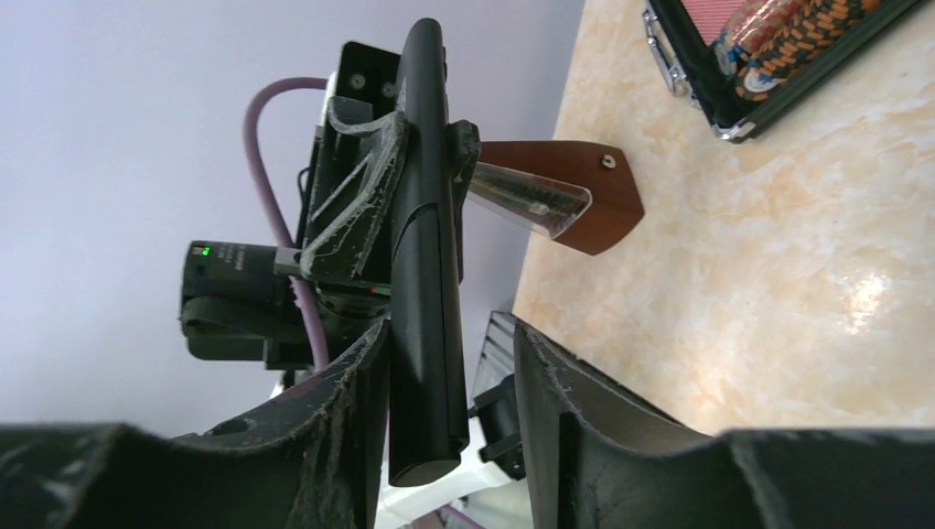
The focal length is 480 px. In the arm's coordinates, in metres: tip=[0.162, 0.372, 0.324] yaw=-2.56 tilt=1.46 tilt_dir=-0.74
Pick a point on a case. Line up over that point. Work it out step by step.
Case: pixel (741, 118)
Going straight down, the gripper lands: right of the picture
Error right in the picture ≈ -0.039 m
Error up in the picture ≈ 0.229 m
Picture right, in the arm's axes = (cos(yaw), sin(yaw)) = (cos(-2.56), sin(-2.56)) = (-0.836, -0.549)
Picture up, in the arm's axes = (-sin(yaw), cos(yaw)) = (0.549, -0.836)
Move = error right × picture right + error up × picture up = -0.039 × (-0.836, -0.549) + 0.229 × (0.549, -0.836) = (0.158, -0.170) m
Target = tip + move = (0.162, 0.372) + (0.158, -0.170) = (0.320, 0.202) m
Distance to move = √(0.158² + (-0.170)²) = 0.232 m
Lined up to begin with (within 0.02 m)? 0.232 ≥ 0.02, so no
